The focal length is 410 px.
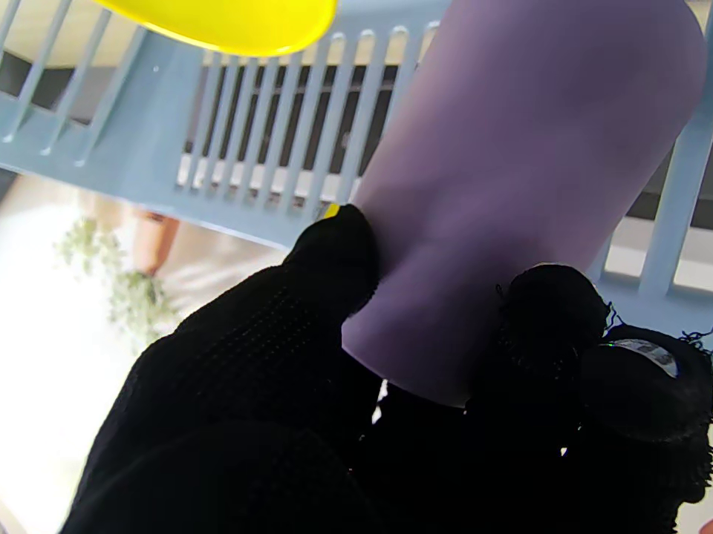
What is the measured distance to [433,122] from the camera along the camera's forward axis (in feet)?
0.347

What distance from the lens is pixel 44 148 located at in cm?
28.2

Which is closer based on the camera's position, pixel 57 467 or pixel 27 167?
pixel 27 167

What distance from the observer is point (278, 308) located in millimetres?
82

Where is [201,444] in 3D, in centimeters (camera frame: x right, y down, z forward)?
(-2.0, 2.3, 5.3)

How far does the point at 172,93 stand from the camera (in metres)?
0.305

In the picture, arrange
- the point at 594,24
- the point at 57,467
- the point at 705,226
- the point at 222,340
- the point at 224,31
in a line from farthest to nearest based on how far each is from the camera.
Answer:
the point at 57,467 > the point at 705,226 > the point at 224,31 > the point at 594,24 > the point at 222,340

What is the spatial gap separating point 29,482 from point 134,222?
0.434m

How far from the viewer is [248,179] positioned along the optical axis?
26.2 centimetres

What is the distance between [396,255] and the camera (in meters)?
0.110

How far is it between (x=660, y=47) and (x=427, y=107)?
0.190ft

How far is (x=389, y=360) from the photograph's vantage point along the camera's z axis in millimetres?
111

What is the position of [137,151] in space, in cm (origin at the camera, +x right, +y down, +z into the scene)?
(-16.4, -8.6, 31.4)

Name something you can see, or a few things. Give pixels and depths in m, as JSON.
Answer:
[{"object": "purple cup", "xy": [509, 185], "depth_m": 0.101}]

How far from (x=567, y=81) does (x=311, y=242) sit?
74 millimetres

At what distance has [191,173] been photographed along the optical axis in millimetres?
297

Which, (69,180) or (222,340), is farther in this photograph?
(69,180)

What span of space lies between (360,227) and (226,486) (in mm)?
77
